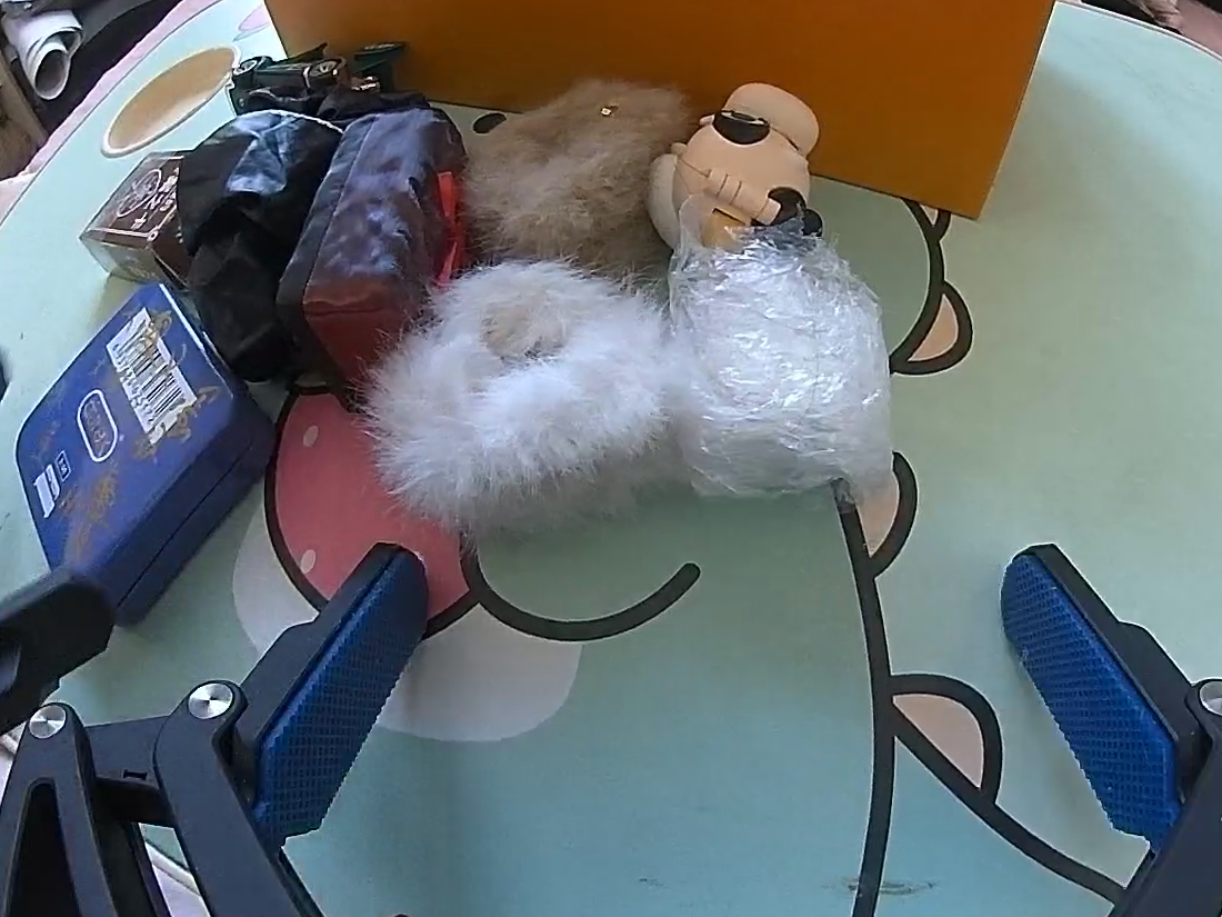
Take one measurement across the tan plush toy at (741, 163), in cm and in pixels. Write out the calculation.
Physical size ≈ 3.1 cm
Edges: (652, 171), (807, 158)
Size in pixels = √((807 − 652)² + (171 − 158)²) = 156 px
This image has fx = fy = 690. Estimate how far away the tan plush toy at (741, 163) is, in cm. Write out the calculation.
Depth = focal length × physical size / size in pixels = 690 × 3.1 / 156 = 13.7 cm
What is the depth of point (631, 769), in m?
0.095
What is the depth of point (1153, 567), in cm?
11.0
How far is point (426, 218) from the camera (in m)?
0.116
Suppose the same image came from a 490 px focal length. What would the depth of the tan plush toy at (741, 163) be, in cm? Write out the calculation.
Depth = focal length × physical size / size in pixels = 490 × 3.1 / 156 = 9.7 cm
